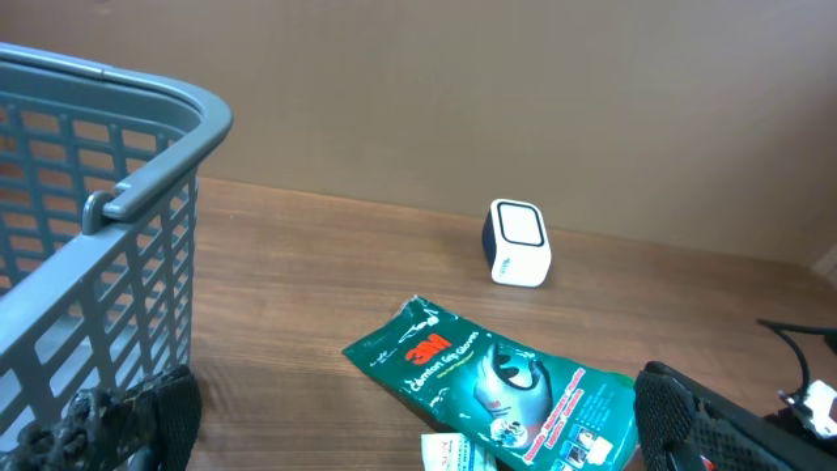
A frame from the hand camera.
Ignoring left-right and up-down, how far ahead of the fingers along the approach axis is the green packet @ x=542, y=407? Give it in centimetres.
21.4

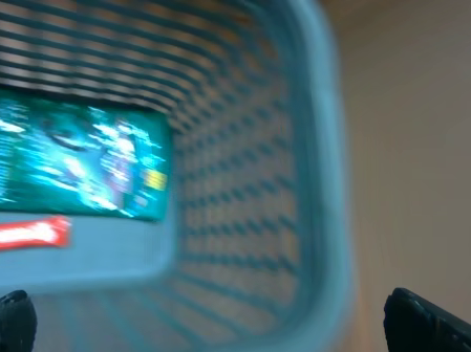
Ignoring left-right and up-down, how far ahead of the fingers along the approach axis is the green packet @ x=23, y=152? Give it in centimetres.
28.1

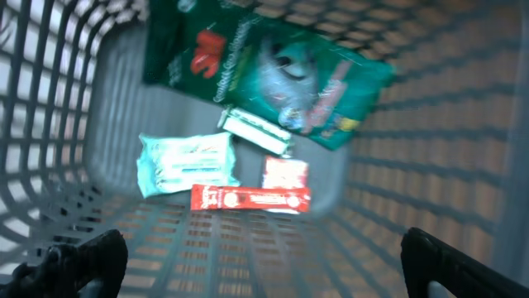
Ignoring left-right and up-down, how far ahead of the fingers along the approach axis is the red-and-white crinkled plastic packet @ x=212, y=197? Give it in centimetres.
21.9

